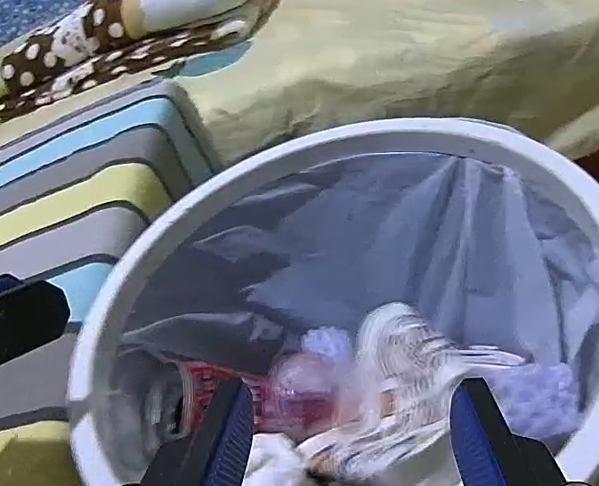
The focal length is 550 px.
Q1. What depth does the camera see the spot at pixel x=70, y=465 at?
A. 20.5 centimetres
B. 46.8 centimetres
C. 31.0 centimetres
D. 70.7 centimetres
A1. A.

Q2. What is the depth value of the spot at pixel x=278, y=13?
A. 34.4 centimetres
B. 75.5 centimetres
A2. B.

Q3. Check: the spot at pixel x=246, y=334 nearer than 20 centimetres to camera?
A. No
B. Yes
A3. A.

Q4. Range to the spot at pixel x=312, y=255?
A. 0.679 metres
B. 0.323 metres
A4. B.

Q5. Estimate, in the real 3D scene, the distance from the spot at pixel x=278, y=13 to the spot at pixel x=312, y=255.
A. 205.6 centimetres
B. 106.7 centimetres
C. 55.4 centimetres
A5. C.

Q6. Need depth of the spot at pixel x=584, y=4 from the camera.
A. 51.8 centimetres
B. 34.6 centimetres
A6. A.

